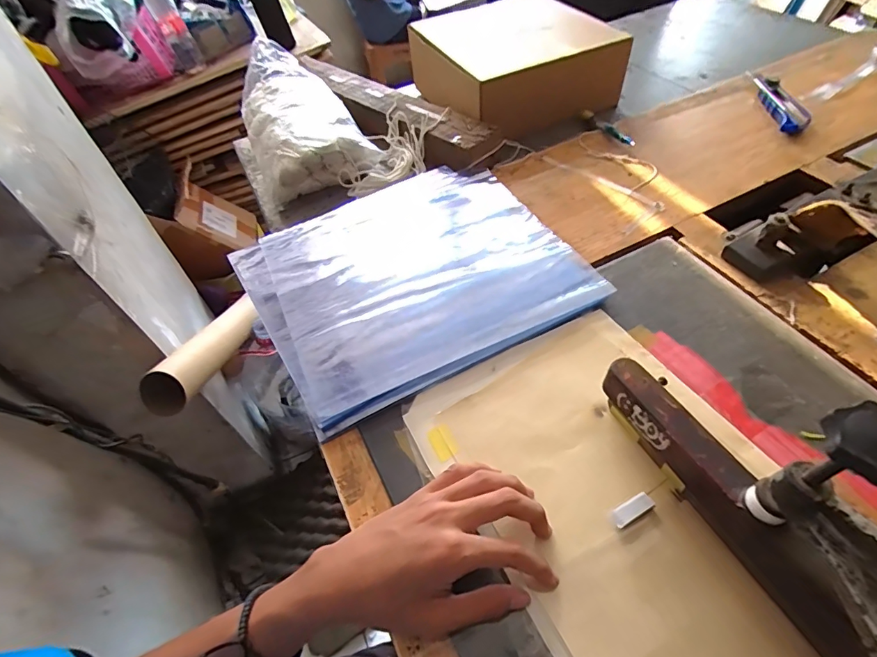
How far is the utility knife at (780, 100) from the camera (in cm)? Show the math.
Edge pixels: (749, 73), (803, 130)
Physical size across the line of sight ≈ 11.7 cm
Size in the image = √((803 − 749)² + (130 − 73)²) = 79 px
Focal length ≈ 450 px
Depth = focal length × physical size ÷ size in the image = 450 × 11.7 ÷ 79 = 66.6 cm
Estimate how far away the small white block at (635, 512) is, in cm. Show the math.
Edge pixels: (613, 523), (650, 497)
Physical size across the line of sight ≈ 3.3 cm
Size in the image = √((650 − 613)² + (523 − 497)²) = 45 px
Depth = focal length × physical size ÷ size in the image = 450 × 3.3 ÷ 45 = 33.0 cm
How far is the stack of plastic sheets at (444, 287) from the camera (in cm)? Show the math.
Edge pixels: (313, 429), (611, 285)
Physical size across the line of sight ≈ 35.9 cm
Size in the image = √((611 − 313)² + (429 − 285)²) = 331 px
Depth = focal length × physical size ÷ size in the image = 450 × 35.9 ÷ 331 = 48.8 cm
